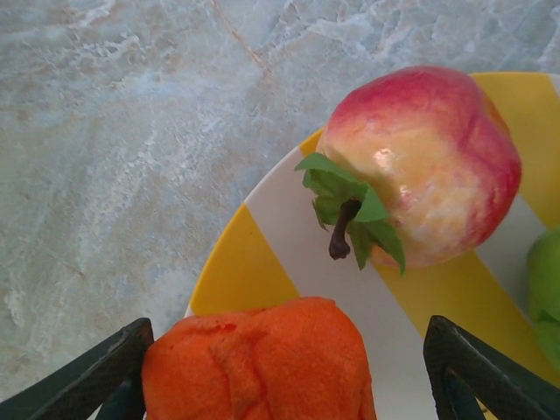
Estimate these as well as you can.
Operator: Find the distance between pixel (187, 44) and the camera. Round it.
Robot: 0.16 metres
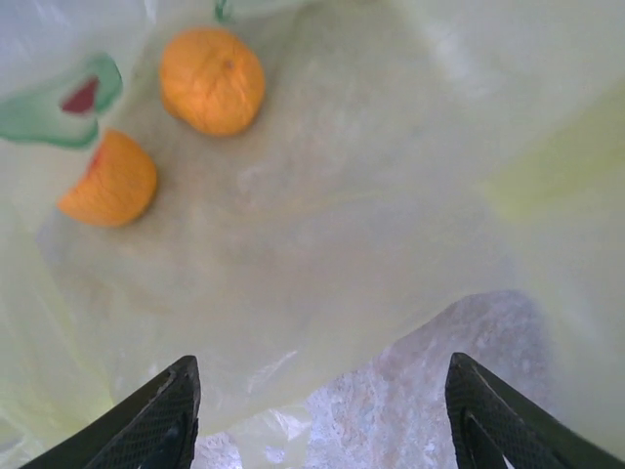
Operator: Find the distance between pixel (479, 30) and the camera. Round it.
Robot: 0.26 metres
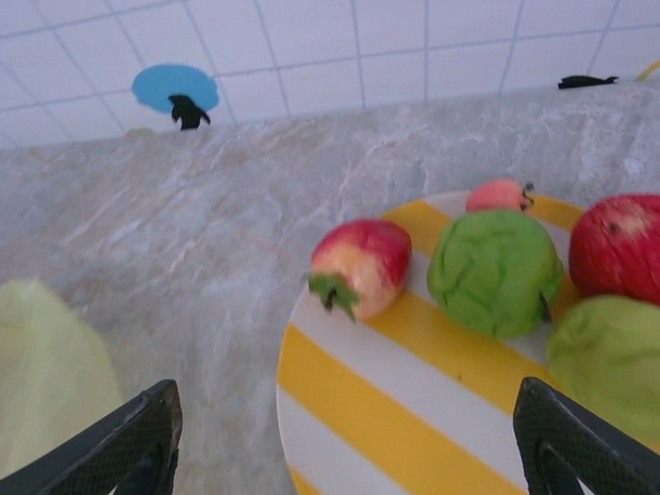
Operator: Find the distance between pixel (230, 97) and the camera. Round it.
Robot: 0.43 metres
